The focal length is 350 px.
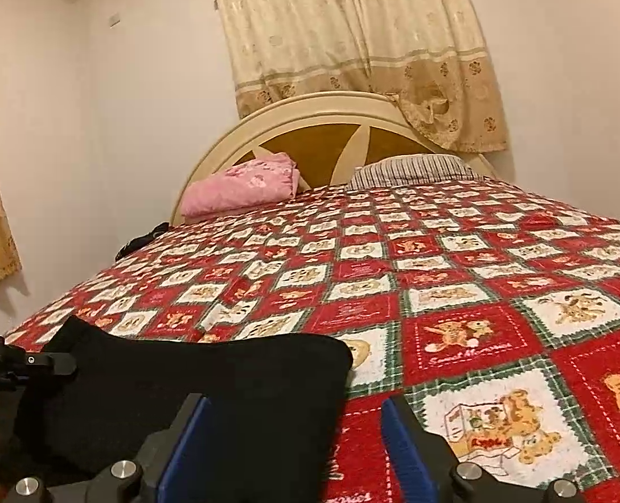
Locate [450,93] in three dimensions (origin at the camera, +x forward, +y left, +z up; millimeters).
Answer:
(1625, -737, 862)

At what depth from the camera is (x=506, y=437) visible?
0.128 m

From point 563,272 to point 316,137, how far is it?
1709 mm

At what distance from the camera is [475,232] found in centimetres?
61.1

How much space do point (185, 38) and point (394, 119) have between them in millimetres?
1425

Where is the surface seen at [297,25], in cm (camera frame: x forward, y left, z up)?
(175.2, 5.6, 134.1)

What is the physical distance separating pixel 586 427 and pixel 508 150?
194.4 cm

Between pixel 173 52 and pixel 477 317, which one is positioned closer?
pixel 477 317

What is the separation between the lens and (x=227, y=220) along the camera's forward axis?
1527 millimetres

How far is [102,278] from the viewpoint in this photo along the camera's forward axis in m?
0.931

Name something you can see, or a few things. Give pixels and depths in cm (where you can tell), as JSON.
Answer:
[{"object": "cream headboard", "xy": [335, 132], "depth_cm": 185.8}, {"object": "striped pillow", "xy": [408, 171], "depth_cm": 152.9}, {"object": "pink pillow", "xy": [241, 189], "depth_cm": 159.5}, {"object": "pants", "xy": [221, 399]}]

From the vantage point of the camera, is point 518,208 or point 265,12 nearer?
point 518,208

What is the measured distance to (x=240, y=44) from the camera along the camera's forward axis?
181.4 centimetres

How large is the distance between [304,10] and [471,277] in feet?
6.564

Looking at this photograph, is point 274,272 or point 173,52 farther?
point 173,52

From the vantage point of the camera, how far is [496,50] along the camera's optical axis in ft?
5.044

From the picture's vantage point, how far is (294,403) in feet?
0.513

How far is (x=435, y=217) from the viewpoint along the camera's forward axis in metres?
0.803
